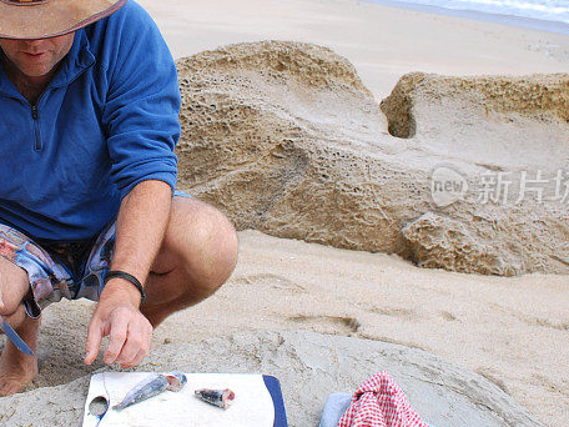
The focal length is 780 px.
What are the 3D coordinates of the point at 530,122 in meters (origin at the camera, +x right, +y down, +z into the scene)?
(1.36, -0.51, 4.46)

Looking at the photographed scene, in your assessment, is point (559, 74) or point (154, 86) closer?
point (154, 86)

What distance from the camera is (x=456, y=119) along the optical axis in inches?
176

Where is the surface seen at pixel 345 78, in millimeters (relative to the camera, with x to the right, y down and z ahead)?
(345, -780, 4508)

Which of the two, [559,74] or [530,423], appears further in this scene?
[559,74]

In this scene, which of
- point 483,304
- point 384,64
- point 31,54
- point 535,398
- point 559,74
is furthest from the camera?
point 384,64

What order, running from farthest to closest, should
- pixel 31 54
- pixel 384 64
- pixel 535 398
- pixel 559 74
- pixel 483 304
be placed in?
1. pixel 384 64
2. pixel 559 74
3. pixel 483 304
4. pixel 535 398
5. pixel 31 54

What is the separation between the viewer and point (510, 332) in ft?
10.8

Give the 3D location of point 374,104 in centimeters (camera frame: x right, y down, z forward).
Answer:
(52, -63, 452)

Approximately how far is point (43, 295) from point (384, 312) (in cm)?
148

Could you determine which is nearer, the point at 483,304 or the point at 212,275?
the point at 212,275

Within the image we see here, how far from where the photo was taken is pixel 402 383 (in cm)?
222

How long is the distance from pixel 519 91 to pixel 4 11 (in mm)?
3174

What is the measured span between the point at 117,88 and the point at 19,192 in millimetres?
451

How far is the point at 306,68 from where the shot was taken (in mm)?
4378

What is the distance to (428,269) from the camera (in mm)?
3841

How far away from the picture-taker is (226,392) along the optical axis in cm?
201

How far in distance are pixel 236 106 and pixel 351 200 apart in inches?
28.6

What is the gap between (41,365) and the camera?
8.86ft

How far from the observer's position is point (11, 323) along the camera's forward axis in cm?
233

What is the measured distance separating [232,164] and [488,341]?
1.48 metres

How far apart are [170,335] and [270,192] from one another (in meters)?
1.21

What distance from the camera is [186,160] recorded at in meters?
3.95
